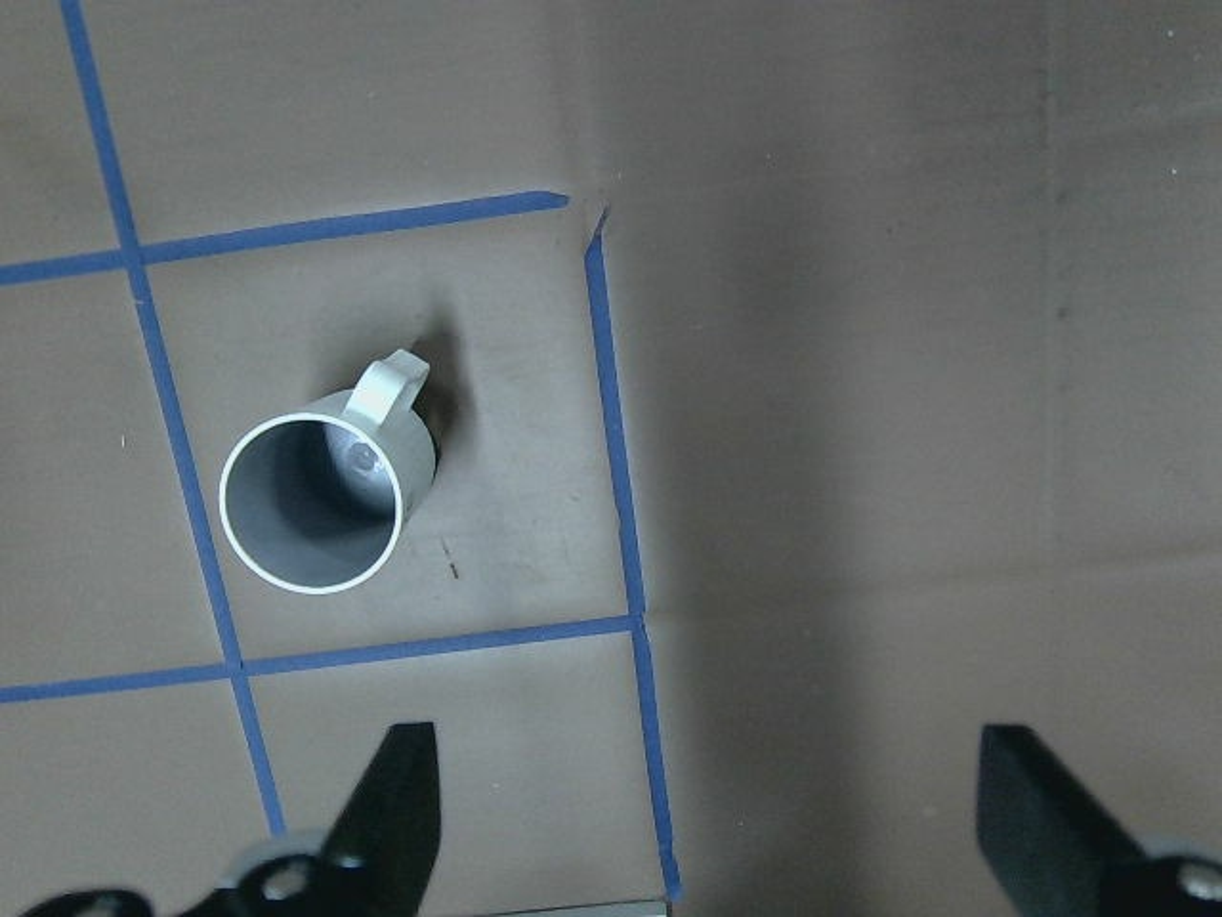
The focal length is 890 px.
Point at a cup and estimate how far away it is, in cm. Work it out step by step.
Location: (325, 482)
Opposite edges: (232, 545), (430, 438)
Size in the image = √((430 − 232)² + (545 − 438)²) = 225 px
True size ≈ 11.3 cm
Distance = focal length × true size / size in the image = 890 × 11.3 / 225 = 44.7 cm
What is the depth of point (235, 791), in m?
0.536
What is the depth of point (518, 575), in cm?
50.4
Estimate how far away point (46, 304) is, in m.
0.464
